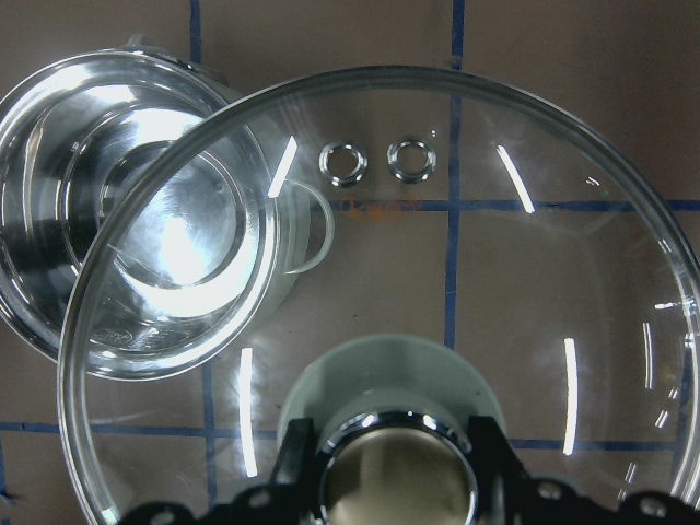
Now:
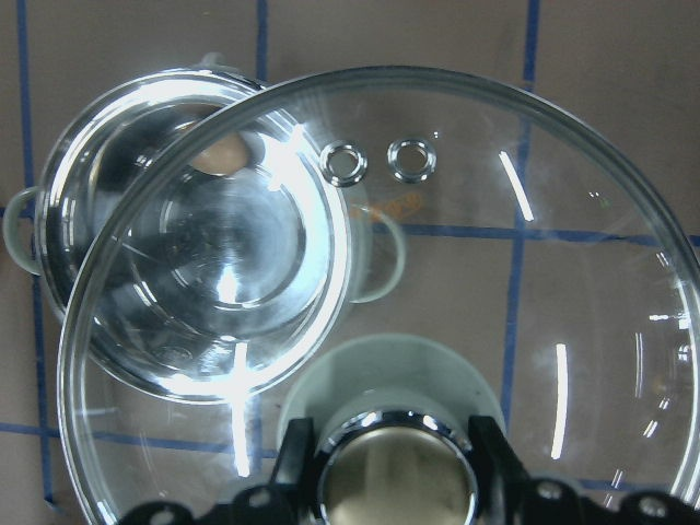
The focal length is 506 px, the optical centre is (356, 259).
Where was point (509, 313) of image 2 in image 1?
[448, 283]
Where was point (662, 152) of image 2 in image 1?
[586, 121]
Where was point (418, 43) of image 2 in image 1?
[349, 21]
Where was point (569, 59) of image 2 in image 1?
[494, 34]
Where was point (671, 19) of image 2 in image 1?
out of view
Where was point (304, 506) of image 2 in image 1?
on the gripper
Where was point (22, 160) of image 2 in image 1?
out of view
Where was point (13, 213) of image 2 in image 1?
out of view
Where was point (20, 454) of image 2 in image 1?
out of view
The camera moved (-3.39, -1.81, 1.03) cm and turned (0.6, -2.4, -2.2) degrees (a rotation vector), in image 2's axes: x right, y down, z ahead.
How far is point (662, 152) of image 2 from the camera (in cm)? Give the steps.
Match in image 1: (586, 121)
Lens distortion: small
With the camera's turn undone = (586, 121) rotated by (-0.6, 2.4, 2.2) degrees = (617, 133)
Parallax in x = 617 - 662 = -45 px
Pixels from centre = 617 - 356 = 261 px
Depth = (focal length · move right - pixels from centre · move ahead) / parallax = (506 · (-3.39) - 261 · 1.03) / (-45) = (-1715.34 - 268.83) / (-45) = -1984.17 / (-45) = 44.1 cm
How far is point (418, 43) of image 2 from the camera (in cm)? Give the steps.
Match in image 1: (349, 21)
Lens distortion: small
With the camera's turn undone = (349, 21) rotated by (-0.6, 2.4, 2.2) degrees = (379, 28)
Parallax in x = 379 - 418 = -39 px
Pixels from centre = 379 - 356 = 23 px
Depth = (focal length · move right - pixels from centre · move ahead) / parallax = (506 · (-3.39) - 23 · 1.03) / (-39) = (-1715.34 - 23.69) / (-39) = -1739.03 / (-39) = 44.6 cm
